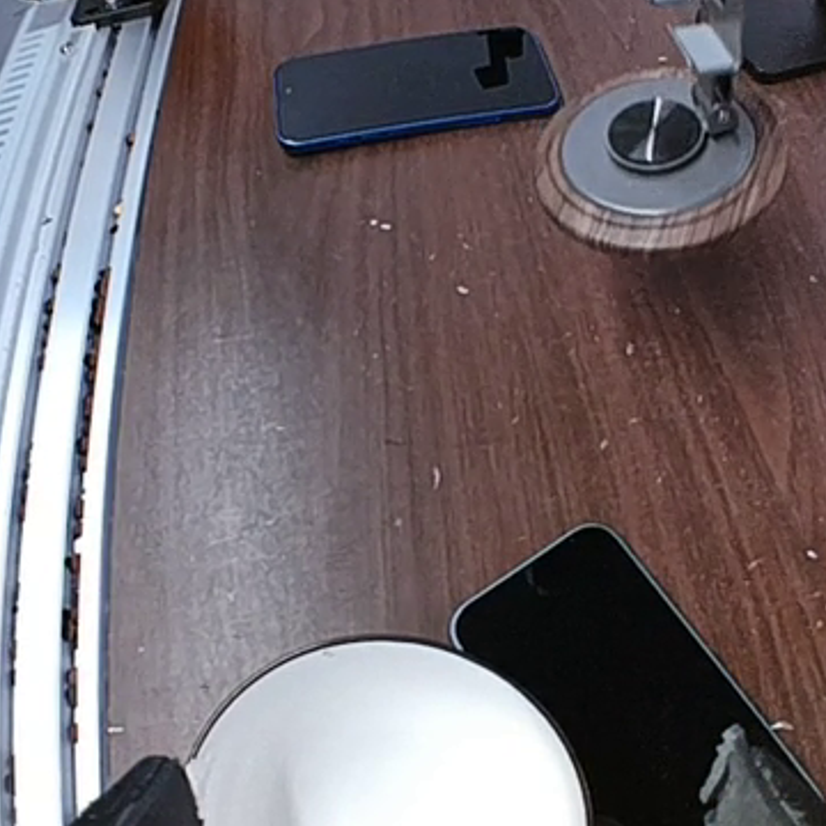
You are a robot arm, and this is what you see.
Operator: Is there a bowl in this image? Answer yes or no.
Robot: yes
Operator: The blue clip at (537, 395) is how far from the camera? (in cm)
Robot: not found
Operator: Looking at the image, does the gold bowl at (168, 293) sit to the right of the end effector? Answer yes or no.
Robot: gold bowl not found
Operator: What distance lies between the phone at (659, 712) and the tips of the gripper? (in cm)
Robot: 17.8
